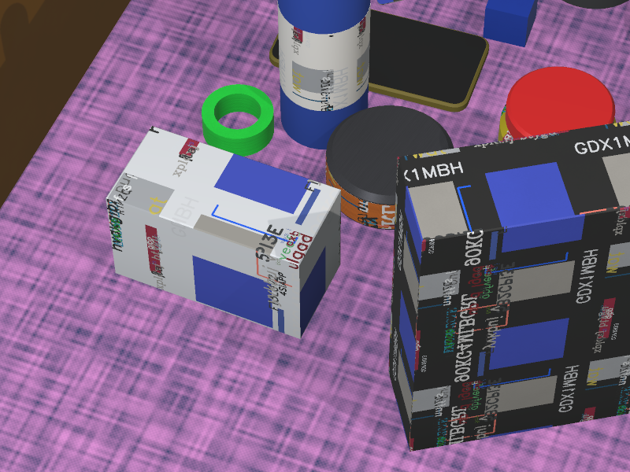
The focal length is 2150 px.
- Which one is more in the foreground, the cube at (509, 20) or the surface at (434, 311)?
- the surface at (434, 311)
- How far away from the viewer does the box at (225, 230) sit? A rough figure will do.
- about 1.3 m
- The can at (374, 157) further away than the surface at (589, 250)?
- yes
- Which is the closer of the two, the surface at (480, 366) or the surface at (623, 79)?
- the surface at (480, 366)
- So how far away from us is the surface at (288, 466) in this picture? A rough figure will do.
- about 1.3 m
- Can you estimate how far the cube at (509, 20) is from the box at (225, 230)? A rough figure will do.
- about 0.3 m
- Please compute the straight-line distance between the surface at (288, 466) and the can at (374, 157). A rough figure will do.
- about 0.2 m
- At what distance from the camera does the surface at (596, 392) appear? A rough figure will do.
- about 1.3 m
